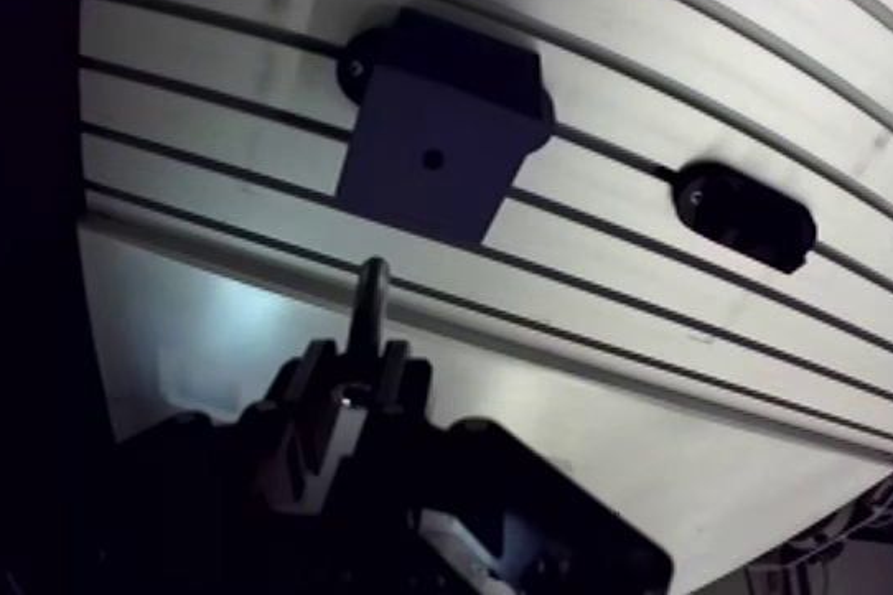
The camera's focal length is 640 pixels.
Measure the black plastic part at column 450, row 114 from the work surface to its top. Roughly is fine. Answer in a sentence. It stands 7 centimetres high.
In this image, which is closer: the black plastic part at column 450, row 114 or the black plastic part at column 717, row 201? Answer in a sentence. It looks like the black plastic part at column 450, row 114 is nearer.
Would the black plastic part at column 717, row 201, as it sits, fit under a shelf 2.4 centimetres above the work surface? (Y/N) N
